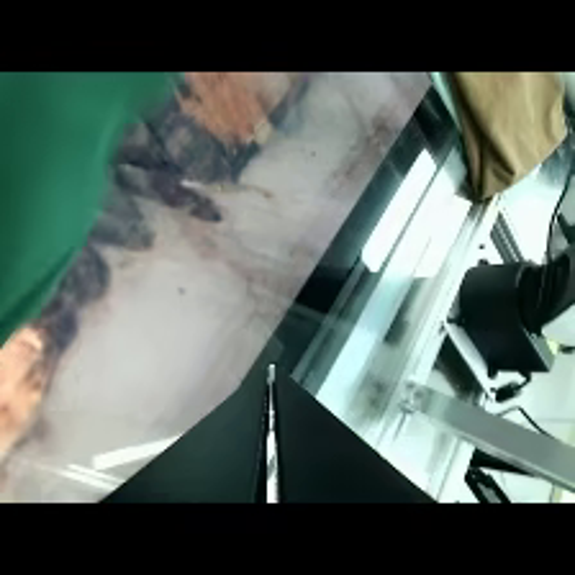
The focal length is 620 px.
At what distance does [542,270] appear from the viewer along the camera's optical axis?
71.3 cm

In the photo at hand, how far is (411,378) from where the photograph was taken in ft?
2.198

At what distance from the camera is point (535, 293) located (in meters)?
0.703

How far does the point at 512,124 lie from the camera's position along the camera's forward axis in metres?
0.793

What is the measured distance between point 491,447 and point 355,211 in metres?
0.267

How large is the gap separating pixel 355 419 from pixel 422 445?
11.9 centimetres

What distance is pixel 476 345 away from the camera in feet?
2.481

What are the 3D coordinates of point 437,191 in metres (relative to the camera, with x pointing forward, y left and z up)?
(0.763, -0.210, 0.130)

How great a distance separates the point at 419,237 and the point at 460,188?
124 millimetres

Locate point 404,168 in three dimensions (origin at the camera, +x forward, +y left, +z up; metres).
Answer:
(0.717, -0.159, 0.149)

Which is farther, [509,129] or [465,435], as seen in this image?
[509,129]

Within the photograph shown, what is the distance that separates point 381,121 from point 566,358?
1.787ft

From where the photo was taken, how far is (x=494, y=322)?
716 mm

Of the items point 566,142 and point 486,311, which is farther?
point 566,142

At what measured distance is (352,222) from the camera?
645 mm

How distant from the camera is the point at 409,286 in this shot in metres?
0.706

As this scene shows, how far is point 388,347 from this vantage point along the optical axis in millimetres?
669

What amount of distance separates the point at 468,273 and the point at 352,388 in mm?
238

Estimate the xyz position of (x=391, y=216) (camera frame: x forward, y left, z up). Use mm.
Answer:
(693, -139, 90)

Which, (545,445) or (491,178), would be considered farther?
(491,178)

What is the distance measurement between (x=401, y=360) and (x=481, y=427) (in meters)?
0.128
